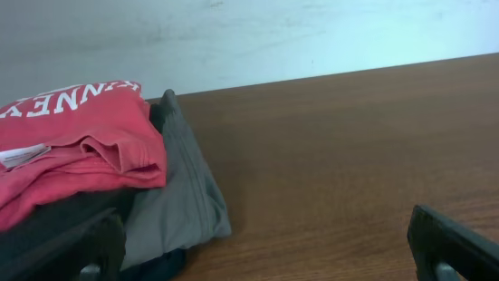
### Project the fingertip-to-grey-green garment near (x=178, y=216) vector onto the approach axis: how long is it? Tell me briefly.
About 12.2 cm along the axis.

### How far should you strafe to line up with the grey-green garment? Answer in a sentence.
It's 7.8 cm left.

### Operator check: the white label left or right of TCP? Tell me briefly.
Left, judging by the image.

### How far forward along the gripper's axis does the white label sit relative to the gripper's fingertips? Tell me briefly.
About 12.2 cm, forward only.

